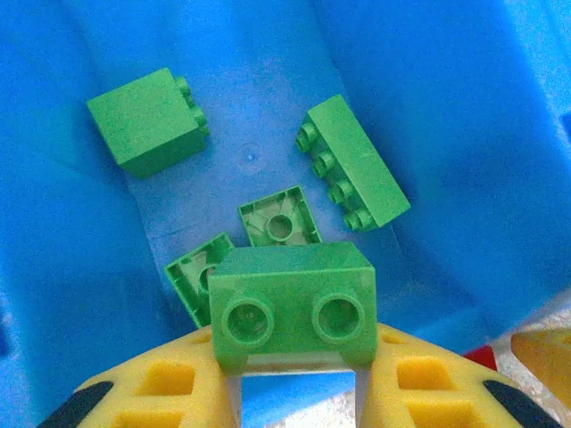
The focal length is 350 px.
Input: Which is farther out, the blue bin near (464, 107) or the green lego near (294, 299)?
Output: The blue bin, I'd say.
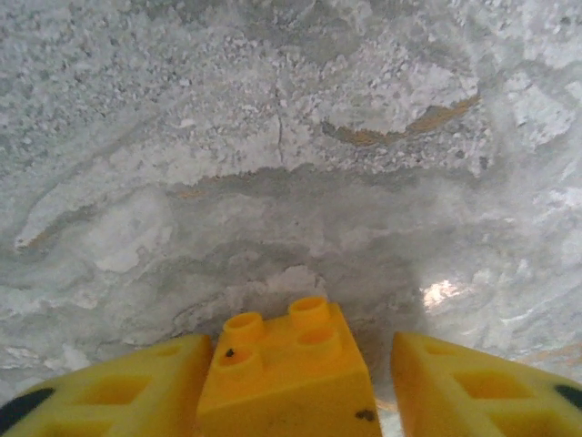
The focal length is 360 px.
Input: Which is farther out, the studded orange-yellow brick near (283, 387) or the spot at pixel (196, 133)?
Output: The spot at pixel (196, 133), I'd say.
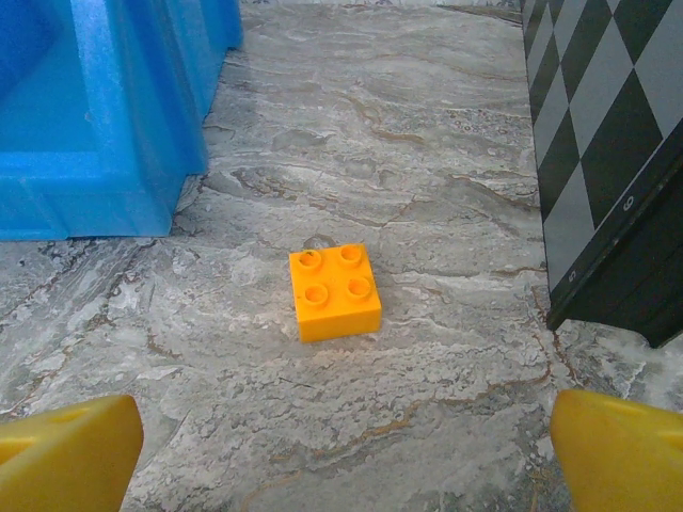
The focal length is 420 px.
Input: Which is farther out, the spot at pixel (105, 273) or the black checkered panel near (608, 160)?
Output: The spot at pixel (105, 273), I'd say.
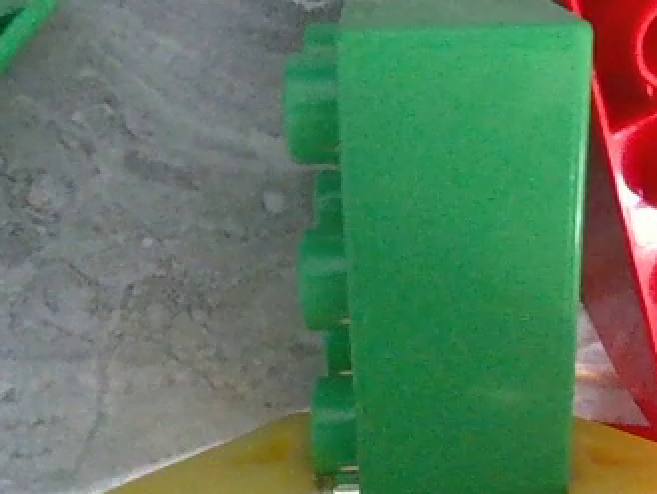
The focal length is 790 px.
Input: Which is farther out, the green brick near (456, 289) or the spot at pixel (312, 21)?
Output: The spot at pixel (312, 21), I'd say.
